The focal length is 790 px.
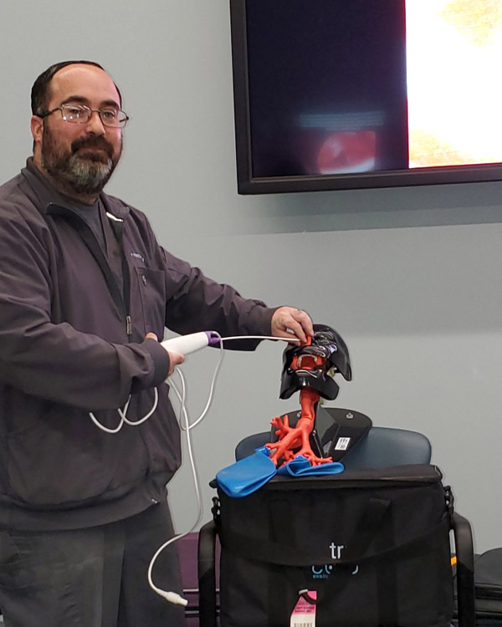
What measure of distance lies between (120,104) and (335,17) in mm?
839

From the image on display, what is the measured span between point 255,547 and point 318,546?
0.11 metres

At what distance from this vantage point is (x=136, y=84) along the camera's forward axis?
247 centimetres

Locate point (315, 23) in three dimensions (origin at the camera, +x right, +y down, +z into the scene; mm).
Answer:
(183, -830, 2256)

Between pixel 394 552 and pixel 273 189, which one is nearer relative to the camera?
pixel 394 552

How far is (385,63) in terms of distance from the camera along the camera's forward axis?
7.41ft

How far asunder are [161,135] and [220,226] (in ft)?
1.12

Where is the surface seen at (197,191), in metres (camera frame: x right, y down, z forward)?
(-0.17, -0.39, 2.50)

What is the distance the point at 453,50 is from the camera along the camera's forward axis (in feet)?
7.40

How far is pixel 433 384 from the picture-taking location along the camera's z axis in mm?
2449

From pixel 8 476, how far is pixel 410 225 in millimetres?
1448

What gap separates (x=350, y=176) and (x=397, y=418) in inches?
30.3

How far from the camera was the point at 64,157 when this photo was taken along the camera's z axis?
1.60m

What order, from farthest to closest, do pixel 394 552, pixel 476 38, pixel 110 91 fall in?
1. pixel 476 38
2. pixel 110 91
3. pixel 394 552

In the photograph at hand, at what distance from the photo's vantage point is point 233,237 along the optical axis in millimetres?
2494

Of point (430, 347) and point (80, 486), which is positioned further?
point (430, 347)

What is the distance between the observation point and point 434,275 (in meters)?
2.42

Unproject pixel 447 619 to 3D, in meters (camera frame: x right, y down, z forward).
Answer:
(0.33, 0.51, 1.32)

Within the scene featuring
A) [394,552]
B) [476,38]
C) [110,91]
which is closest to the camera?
[394,552]

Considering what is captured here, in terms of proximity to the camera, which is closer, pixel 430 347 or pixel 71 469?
pixel 71 469

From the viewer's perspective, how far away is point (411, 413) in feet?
8.10

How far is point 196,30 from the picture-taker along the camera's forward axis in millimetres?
2428

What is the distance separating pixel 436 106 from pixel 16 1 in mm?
1346
